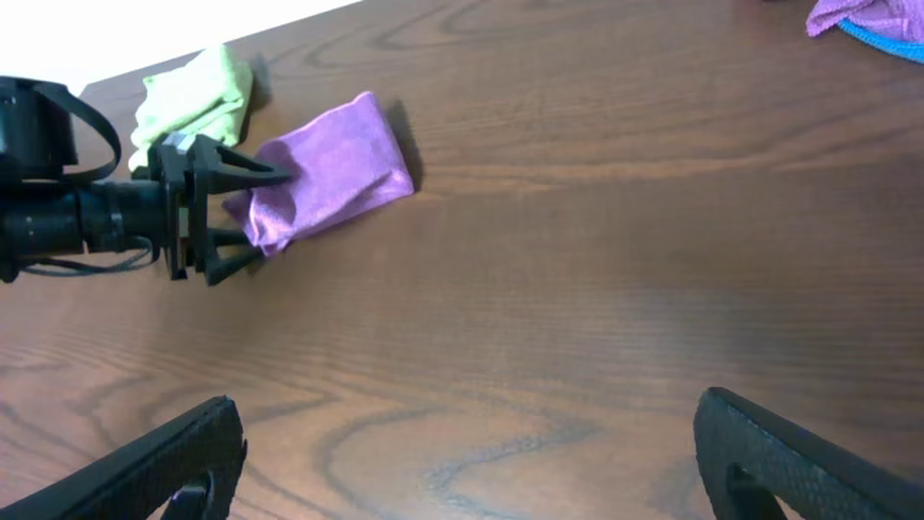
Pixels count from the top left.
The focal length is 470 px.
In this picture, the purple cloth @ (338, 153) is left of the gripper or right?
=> left
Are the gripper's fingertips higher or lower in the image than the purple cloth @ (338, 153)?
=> lower
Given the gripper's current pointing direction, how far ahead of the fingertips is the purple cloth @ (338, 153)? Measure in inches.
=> 14.0
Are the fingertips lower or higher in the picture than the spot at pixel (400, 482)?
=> higher
